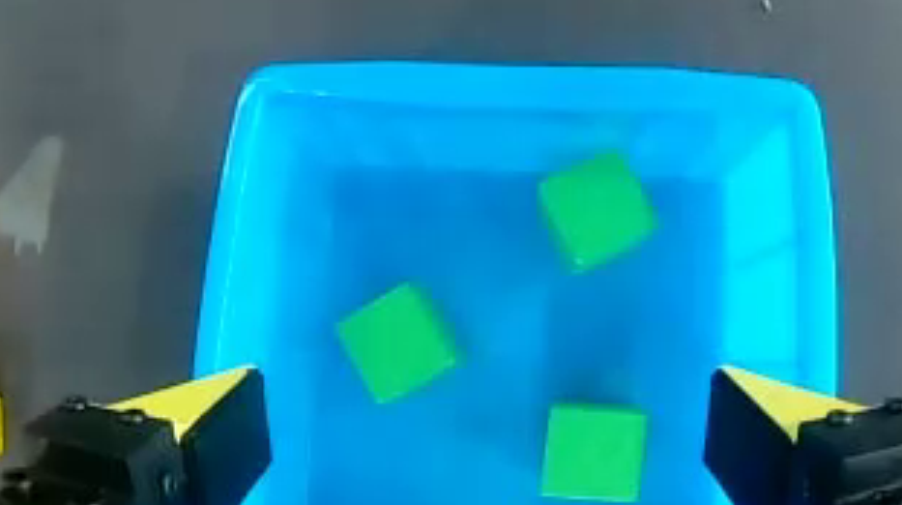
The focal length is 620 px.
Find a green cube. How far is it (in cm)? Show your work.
Location: (395, 341)
Edge pixels: (374, 303), (423, 385)
Size in pixels = √((423 − 374)² + (385 − 303)²) = 96 px
Actual size ≈ 3.1 cm
Depth = focal length × actual size ÷ size in pixels = 620 × 3.1 ÷ 96 = 20.0 cm
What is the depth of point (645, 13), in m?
0.248
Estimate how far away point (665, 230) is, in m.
0.219
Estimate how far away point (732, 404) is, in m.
0.100
